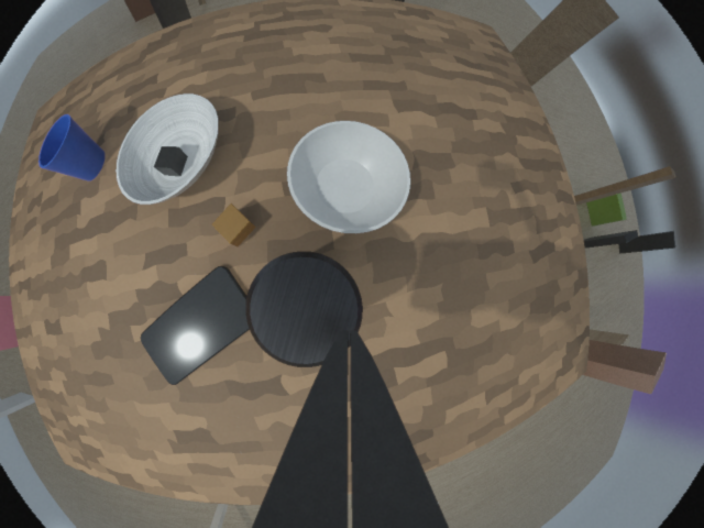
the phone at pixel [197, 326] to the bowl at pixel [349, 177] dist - 23.0 cm
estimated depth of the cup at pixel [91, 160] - 18.6 cm
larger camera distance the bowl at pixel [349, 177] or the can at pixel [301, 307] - The bowl
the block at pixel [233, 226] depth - 21.9 cm
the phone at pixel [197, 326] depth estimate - 22.6 cm
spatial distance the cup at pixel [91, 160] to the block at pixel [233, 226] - 26.2 cm
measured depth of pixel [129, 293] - 21.9 cm
